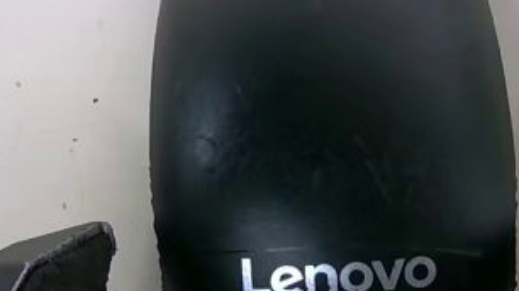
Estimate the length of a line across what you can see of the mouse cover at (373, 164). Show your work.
Physical size ≈ 5.4 cm
Endpoints: (151, 178), (514, 156)
Size in pixels = √((514 - 151)² + (178 - 156)²) = 364 px
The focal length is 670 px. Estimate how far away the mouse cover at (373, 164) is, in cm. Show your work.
Depth = focal length · physical size / size in pixels = 670 · 5.4 / 364 = 9.9 cm
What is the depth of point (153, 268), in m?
0.113
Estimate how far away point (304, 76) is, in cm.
9.8
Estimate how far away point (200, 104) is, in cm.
10.1
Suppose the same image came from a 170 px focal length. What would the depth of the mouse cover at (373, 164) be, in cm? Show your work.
Depth = focal length · physical size / size in pixels = 170 · 5.4 / 364 = 2.5 cm
